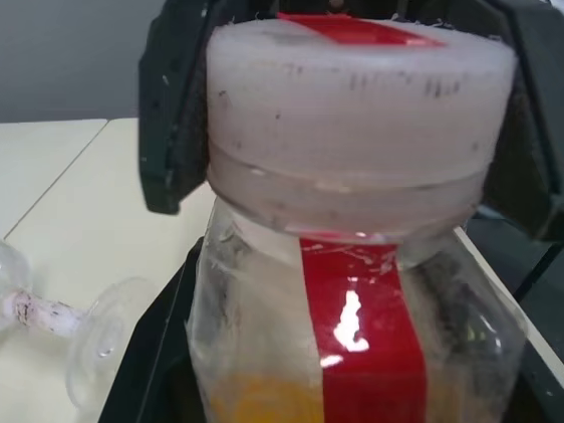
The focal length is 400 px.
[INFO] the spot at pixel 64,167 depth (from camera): 18.2 inches
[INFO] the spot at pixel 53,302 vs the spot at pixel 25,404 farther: The spot at pixel 53,302
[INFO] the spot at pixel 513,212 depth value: 2.5 inches
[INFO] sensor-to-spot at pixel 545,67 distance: 2.4 inches
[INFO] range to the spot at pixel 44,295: 10.8 inches
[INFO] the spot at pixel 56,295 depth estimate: 10.8 inches
